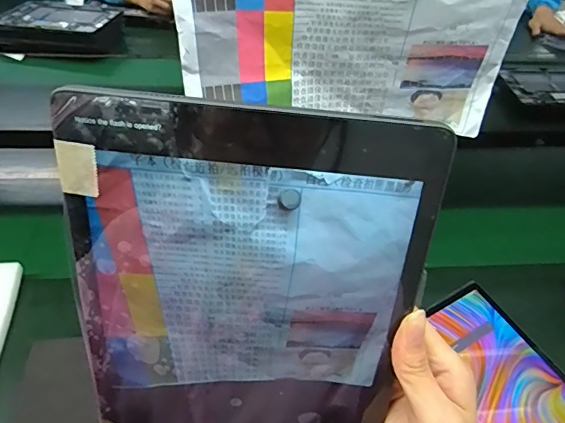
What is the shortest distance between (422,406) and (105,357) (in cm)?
17.0

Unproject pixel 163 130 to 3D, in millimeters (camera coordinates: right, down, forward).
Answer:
(-51, -35, 189)

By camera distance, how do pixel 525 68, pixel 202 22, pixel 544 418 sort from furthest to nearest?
pixel 525 68, pixel 544 418, pixel 202 22

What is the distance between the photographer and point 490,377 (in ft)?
1.805

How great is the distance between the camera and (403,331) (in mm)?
218

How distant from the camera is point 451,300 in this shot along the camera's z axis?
2.027 feet

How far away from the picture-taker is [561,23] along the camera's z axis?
4.037 ft

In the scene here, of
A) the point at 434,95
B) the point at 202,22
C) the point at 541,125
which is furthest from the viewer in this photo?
the point at 541,125

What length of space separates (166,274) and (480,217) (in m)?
0.652

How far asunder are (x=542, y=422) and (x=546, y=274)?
0.232m

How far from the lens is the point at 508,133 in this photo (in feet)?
2.965

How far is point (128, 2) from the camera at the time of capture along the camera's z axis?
1.302 metres

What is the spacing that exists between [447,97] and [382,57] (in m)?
0.087

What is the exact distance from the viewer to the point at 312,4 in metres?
0.367

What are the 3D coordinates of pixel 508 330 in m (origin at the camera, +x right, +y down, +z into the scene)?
(0.312, 0.165, 0.592)

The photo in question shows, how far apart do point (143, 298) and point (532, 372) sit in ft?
1.759

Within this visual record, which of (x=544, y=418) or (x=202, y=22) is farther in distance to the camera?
(x=544, y=418)

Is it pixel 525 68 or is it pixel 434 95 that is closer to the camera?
pixel 434 95

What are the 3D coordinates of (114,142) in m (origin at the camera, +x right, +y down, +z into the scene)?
(-0.073, -0.030, 0.192)

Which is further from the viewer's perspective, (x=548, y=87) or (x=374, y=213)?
(x=548, y=87)

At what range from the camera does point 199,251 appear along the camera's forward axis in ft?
0.701

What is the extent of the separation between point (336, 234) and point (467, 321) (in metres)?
0.480

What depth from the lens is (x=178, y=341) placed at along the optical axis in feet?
0.785
